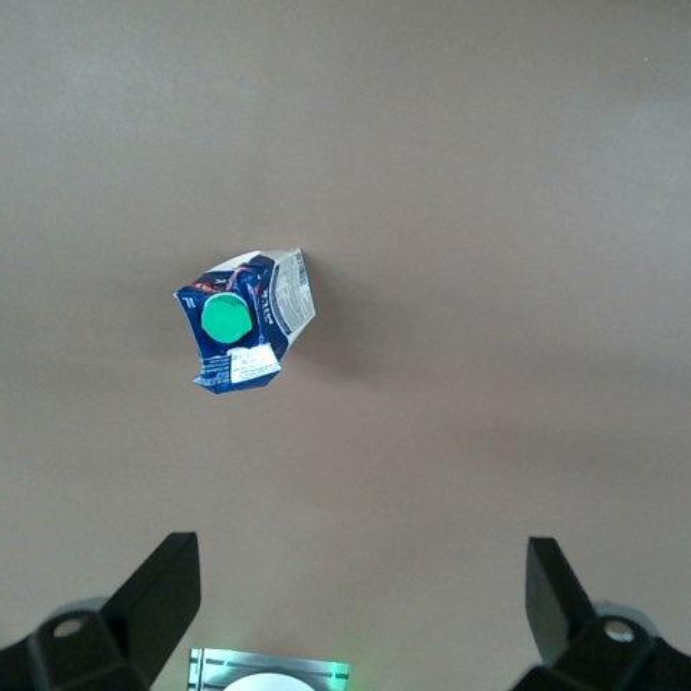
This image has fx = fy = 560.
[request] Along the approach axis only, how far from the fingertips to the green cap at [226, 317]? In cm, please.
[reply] 22.0cm.
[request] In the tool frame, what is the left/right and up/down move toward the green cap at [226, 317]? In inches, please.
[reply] Left: 4.2in and up: 2.2in.
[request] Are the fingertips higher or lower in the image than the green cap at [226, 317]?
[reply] Lower.
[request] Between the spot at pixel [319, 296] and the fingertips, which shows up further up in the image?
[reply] The spot at pixel [319, 296].
